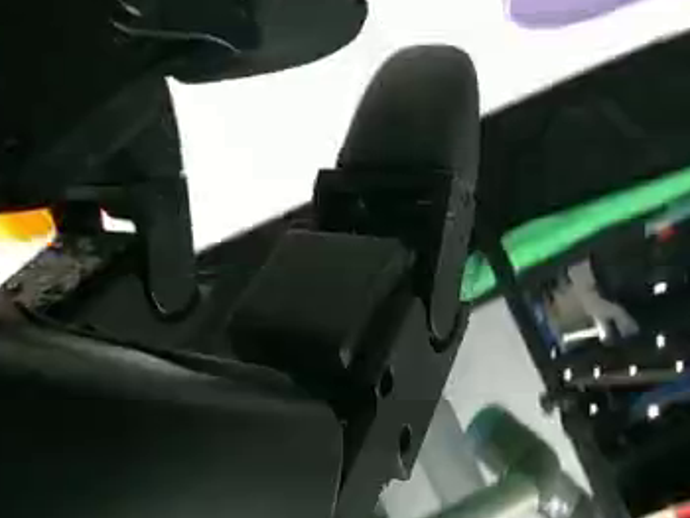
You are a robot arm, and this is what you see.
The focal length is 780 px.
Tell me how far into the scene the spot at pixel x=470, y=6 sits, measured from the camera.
About 13.7 in.
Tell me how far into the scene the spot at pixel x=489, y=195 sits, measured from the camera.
About 33.5 in.
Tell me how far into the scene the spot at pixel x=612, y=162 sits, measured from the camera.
About 34.8 in.
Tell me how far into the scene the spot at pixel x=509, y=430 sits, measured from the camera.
About 58.9 in.
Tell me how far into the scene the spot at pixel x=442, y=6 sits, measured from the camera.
About 13.2 in.
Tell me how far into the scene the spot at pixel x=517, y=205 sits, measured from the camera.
About 33.6 in.
